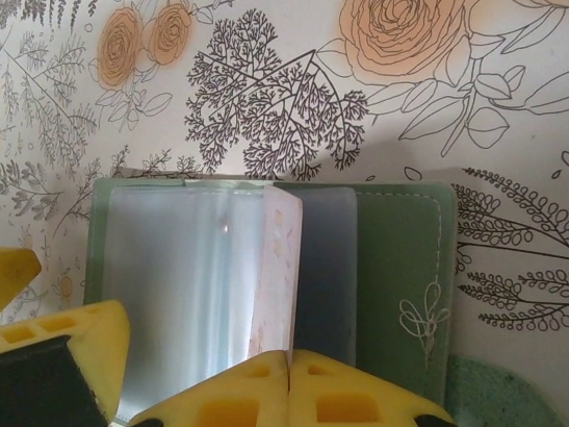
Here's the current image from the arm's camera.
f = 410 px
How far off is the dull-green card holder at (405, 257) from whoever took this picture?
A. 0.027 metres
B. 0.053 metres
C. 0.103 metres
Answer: C.
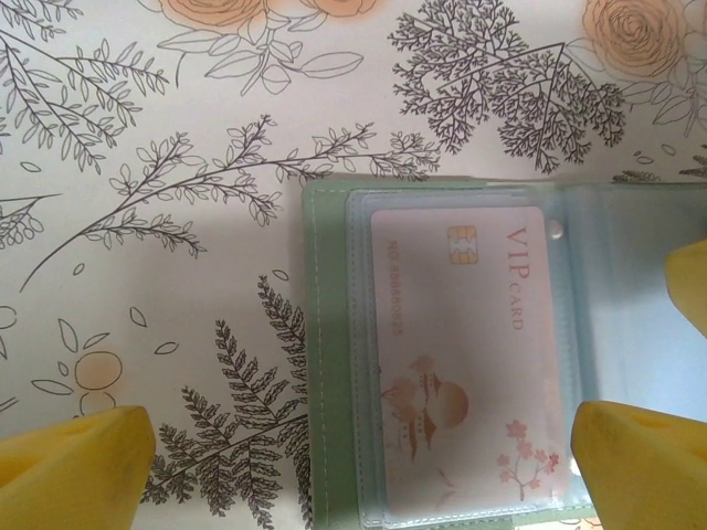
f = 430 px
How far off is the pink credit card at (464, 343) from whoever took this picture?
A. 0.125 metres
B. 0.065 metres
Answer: A.
